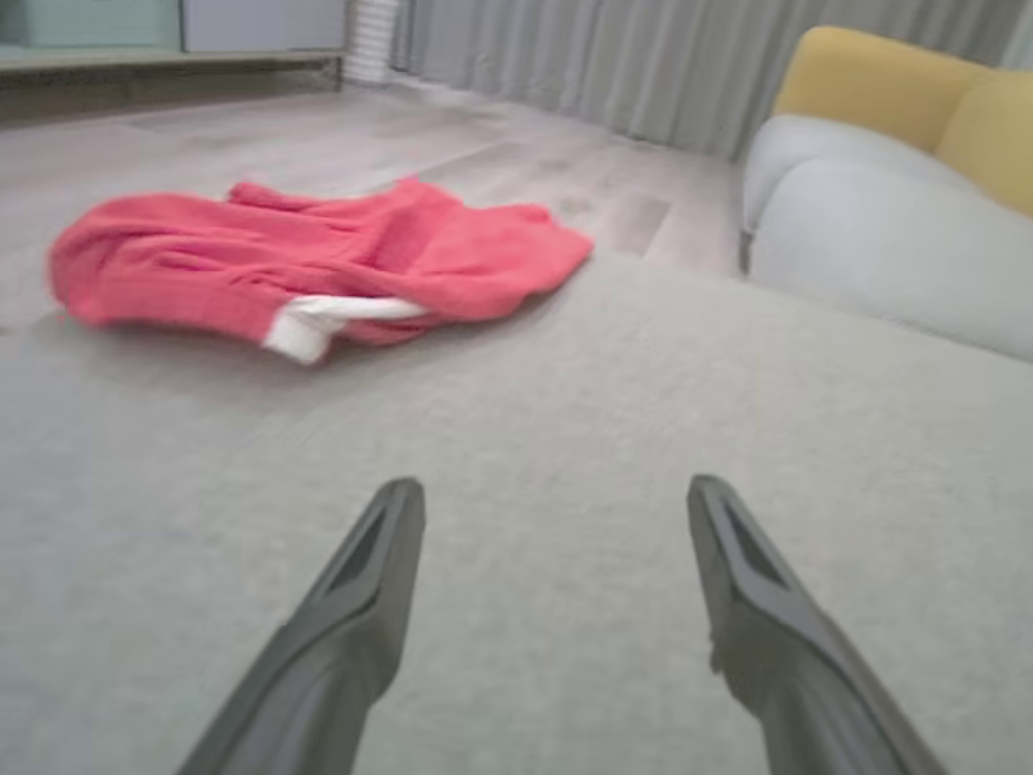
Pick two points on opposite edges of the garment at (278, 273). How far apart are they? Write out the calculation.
Real size ≈ 25.7 cm
Edges: (47, 279), (579, 266)
Size in the image = √((579 - 47)² + (279 - 266)²) = 532 px
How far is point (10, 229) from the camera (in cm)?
115.2
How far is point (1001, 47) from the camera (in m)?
3.027
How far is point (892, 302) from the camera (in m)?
0.674
